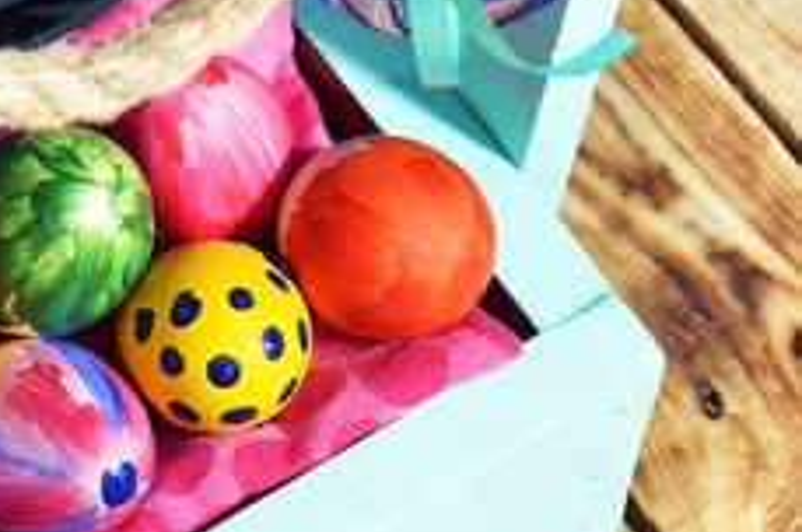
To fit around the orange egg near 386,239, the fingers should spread 4.9 cm.
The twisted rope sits 95.4 cm from the camera.
